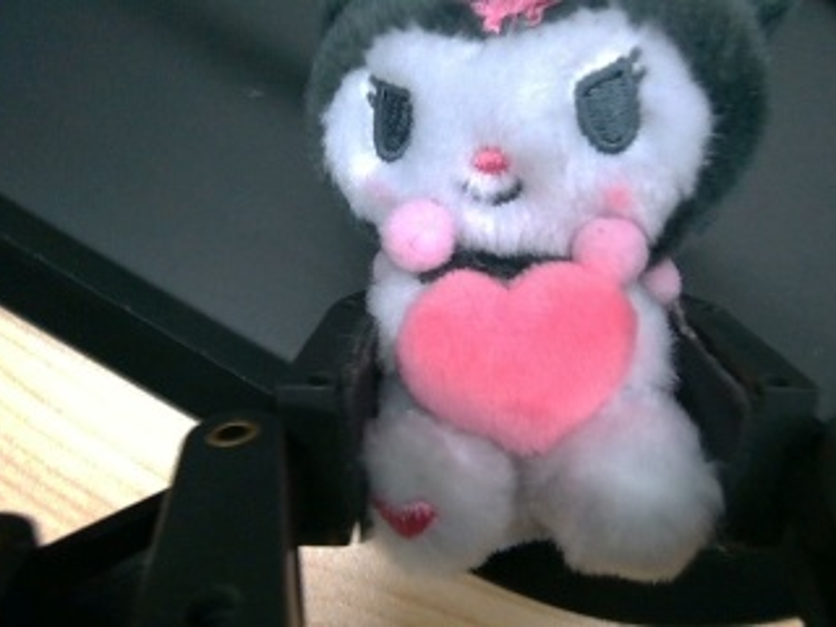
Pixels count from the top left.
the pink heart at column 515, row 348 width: 1.0 inches
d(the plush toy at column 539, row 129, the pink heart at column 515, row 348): 1.1 inches
